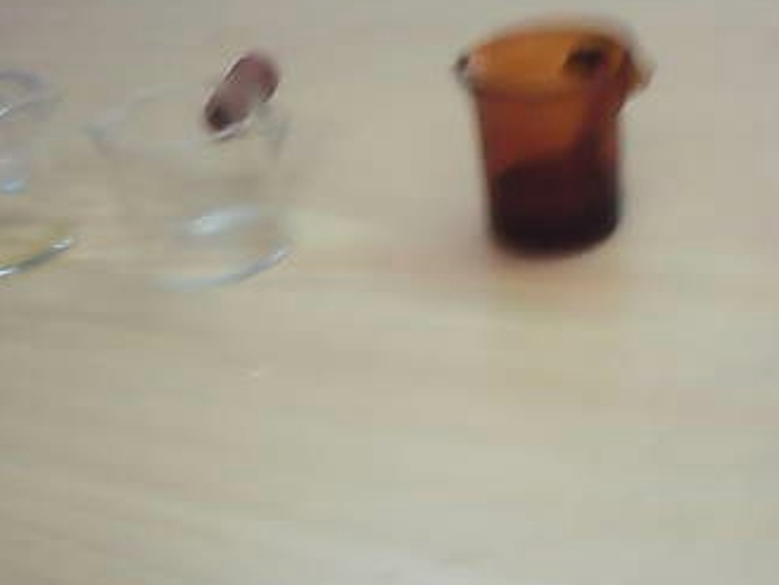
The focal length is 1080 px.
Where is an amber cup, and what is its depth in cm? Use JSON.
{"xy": [549, 131], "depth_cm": 35.3}
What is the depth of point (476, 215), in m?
0.411
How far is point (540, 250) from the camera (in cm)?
38.3
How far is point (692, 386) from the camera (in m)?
0.316
